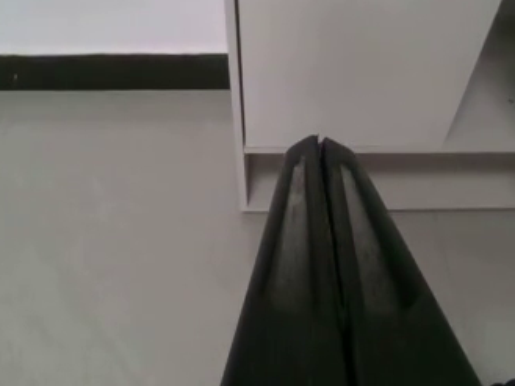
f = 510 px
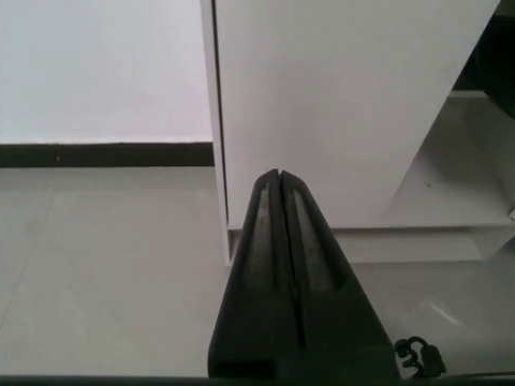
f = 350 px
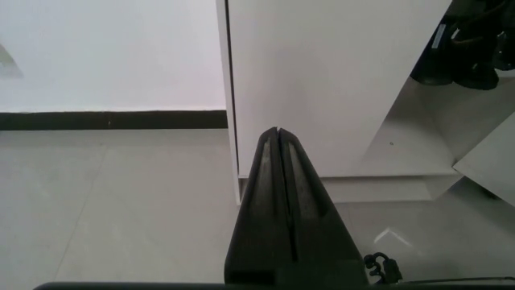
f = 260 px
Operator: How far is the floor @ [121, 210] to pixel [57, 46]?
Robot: My estimate is 35.3 cm.
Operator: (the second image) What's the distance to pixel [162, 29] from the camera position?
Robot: Depth: 49.5 cm.
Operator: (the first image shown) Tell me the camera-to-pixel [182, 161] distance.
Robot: Somewhere near 68.0 cm.
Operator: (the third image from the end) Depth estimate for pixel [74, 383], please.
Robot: Close to 52.8 cm.
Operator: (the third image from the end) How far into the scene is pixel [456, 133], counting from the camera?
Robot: 54.9 cm.
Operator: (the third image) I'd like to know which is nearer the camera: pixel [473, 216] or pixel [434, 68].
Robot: Pixel [434, 68], by the look of it.
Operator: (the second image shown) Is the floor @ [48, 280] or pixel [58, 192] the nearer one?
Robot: Should be the floor @ [48, 280].
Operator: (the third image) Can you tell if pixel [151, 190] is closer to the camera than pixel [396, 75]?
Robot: No.
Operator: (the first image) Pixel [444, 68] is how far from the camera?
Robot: Depth: 45.5 cm.
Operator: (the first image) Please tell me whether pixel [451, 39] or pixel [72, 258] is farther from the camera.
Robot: It would be pixel [72, 258].
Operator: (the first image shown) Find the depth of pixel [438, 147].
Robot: 54.3 cm from the camera.
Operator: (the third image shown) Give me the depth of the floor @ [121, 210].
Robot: Depth: 55.7 cm.
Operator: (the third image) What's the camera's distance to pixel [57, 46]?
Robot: About 51.2 cm.
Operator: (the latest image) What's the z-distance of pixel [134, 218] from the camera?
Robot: I'd say 54.8 cm.
